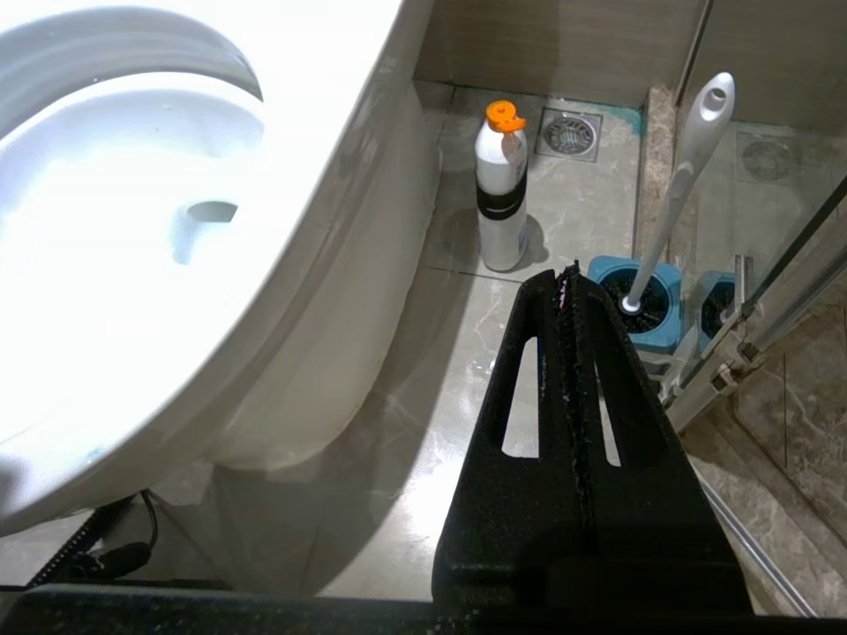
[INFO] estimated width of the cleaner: 5.9 cm
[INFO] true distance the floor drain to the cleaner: 32.0 cm
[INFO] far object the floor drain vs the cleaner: The floor drain
